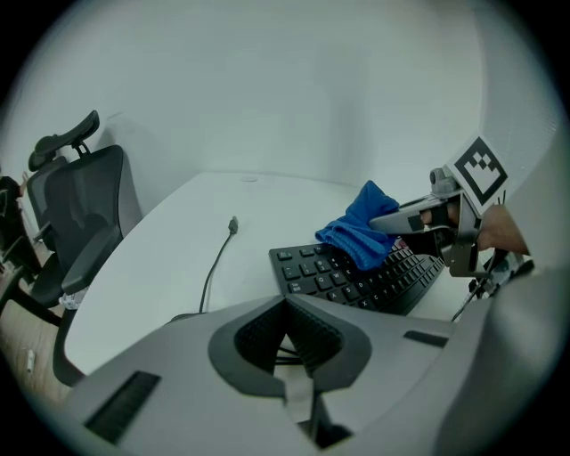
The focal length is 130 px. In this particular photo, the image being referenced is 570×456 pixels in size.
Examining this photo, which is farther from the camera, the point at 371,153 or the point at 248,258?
the point at 371,153

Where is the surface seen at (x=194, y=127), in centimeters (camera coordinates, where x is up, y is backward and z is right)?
(36.4, -36.3, -33.0)

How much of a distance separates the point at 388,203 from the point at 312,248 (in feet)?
0.385

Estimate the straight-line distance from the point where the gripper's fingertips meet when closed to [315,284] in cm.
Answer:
2.8

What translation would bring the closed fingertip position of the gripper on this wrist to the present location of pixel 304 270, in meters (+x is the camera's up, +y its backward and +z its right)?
(0.010, -0.026, 0.011)

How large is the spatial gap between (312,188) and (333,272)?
1.184 feet

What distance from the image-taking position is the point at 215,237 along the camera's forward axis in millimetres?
195

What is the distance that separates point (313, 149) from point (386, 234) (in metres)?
0.454

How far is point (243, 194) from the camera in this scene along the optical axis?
0.336 meters

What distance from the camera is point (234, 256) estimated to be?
0.171 meters

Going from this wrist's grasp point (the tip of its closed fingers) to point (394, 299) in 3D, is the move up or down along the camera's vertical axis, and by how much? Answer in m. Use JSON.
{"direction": "down", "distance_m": 0.030}

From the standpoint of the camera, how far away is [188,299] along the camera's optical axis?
0.113 metres

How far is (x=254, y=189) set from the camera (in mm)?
373

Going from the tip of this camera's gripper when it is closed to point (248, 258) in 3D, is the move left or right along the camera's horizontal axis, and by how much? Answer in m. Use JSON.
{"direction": "left", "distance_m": 0.057}

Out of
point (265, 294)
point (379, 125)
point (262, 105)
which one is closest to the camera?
point (265, 294)

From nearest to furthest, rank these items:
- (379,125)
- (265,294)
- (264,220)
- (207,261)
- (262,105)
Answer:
(265,294) → (207,261) → (264,220) → (262,105) → (379,125)

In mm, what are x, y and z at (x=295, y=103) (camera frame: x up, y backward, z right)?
(439, -372, 33)

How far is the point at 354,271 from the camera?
0.488 ft

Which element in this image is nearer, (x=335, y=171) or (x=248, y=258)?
(x=248, y=258)

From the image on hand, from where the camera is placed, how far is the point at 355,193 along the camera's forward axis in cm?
48.7

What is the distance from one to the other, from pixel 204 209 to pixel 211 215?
1.18 inches

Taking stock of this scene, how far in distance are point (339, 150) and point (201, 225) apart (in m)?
0.558

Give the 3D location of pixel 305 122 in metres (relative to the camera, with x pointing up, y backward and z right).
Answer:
(0.389, -0.416, 0.074)

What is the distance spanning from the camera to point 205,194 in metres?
0.313

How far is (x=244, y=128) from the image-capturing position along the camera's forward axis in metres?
0.404

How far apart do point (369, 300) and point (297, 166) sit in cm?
51.0

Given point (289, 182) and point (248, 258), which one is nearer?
point (248, 258)
